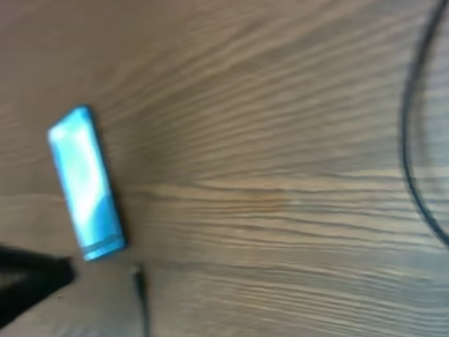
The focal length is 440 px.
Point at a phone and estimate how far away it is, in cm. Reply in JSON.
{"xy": [74, 143], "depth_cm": 46.7}
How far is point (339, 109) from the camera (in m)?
0.303
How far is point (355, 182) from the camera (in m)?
0.304
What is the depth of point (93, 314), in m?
0.507
